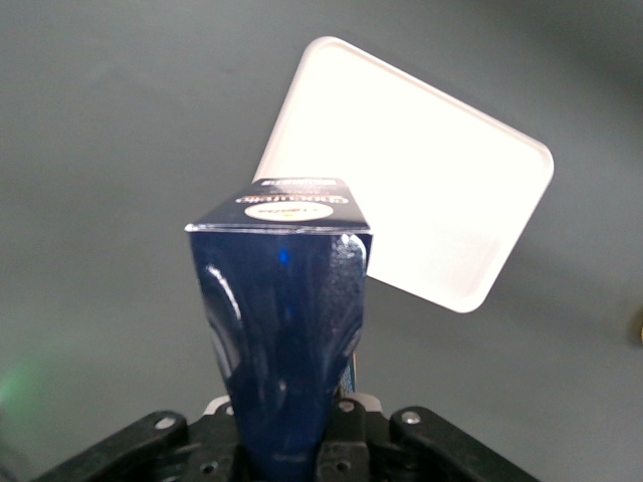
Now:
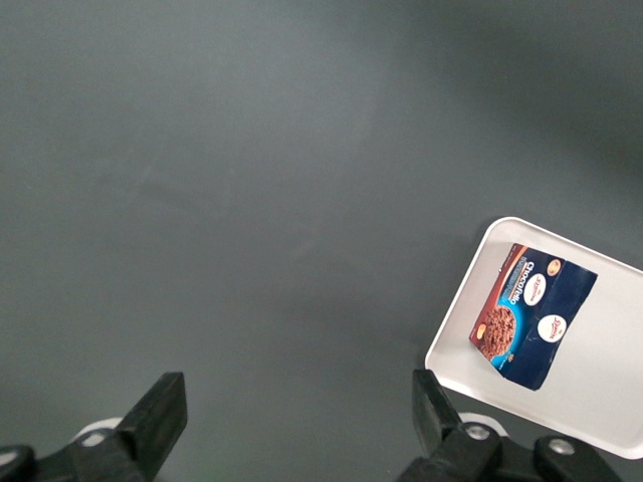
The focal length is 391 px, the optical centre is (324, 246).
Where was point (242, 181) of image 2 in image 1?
out of view
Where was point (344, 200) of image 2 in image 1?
[112, 19]
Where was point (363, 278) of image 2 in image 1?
[150, 118]
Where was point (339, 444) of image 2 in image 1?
[153, 320]
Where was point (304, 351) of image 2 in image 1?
[95, 212]
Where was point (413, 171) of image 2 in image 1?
out of view
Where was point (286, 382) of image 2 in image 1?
[80, 251]
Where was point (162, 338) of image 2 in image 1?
out of view
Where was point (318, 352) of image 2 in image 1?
[112, 212]
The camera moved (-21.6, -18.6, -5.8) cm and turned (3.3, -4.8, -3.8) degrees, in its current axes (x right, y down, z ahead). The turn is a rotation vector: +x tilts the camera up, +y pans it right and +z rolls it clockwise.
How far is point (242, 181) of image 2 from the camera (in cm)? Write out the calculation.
In image 1: out of view, so can't triangulate
Depth ≈ 53.7 cm
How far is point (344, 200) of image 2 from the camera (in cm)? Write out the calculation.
In image 1: (112, 19)
Lens distortion: small
With the camera's turn undone = (112, 19) rotated by (-3.3, 4.8, 3.8) degrees = (172, 45)
Shift in x = 172 − 344 = -172 px
Pixels from centre = 172 − 324 = -152 px
Depth = (focal length × move right − pixels from centre × move ahead) / shift = (391 × (-21.6) − (-152) × (-5.8)) / (-172) = (-8445.6 − 881.6) / (-172) = -9327.2 / (-172) = 54.2 cm
